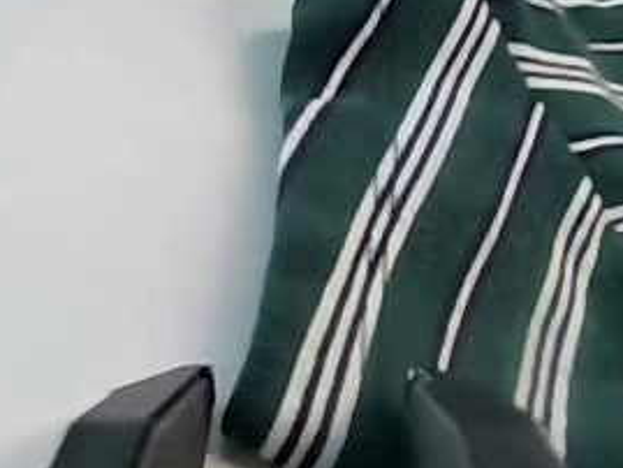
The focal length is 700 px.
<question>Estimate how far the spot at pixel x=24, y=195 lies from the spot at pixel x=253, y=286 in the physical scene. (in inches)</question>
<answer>about 1.6 inches</answer>
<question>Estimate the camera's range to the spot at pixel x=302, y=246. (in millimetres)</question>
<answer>about 117 millimetres</answer>
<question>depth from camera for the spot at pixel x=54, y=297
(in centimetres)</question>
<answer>about 10.8 centimetres</answer>
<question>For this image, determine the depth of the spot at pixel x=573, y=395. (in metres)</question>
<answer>about 0.126 metres</answer>
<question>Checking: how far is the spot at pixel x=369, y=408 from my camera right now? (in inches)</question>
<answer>about 4.1 inches</answer>
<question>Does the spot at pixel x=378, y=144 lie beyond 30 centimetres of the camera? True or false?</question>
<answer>false</answer>
